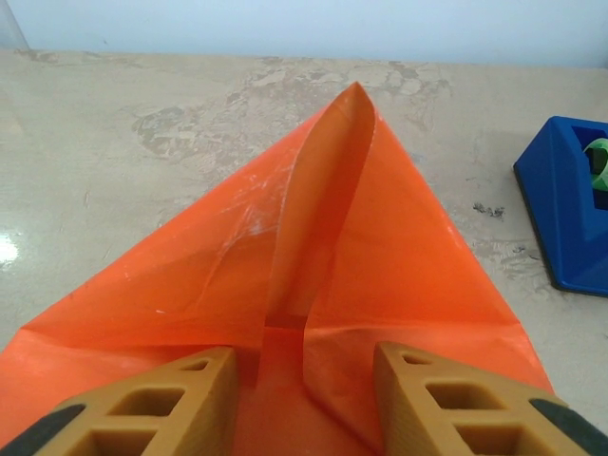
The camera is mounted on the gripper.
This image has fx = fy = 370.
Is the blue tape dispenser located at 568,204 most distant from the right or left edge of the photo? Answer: left
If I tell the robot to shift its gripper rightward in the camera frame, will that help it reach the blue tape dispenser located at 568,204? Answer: yes
